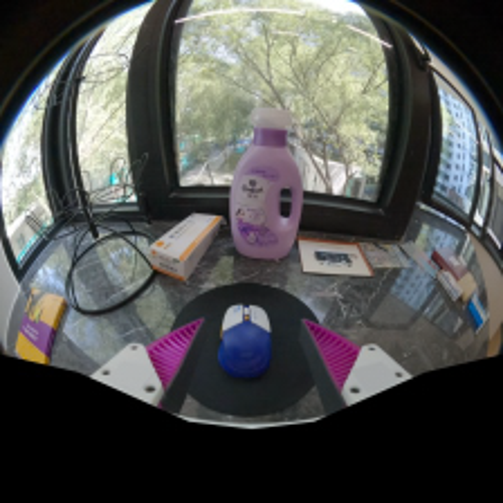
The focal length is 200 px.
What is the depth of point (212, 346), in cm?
23.5
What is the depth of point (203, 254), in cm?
38.2
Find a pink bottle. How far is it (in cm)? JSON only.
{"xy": [268, 167], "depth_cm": 27.7}
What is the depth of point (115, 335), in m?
0.224
